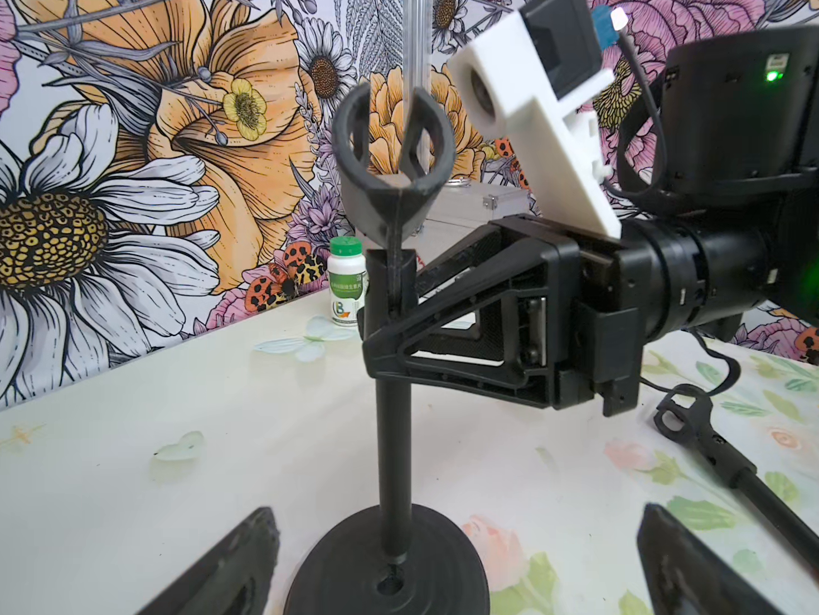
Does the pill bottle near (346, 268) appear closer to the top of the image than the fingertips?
Yes.
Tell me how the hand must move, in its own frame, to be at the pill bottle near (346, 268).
Go 149 millimeters to the left, 76 millimeters down and 392 millimeters forward.
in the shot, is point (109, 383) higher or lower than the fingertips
In the shot, point (109, 383) appears higher than the fingertips.
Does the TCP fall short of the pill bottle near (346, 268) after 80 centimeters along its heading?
No.
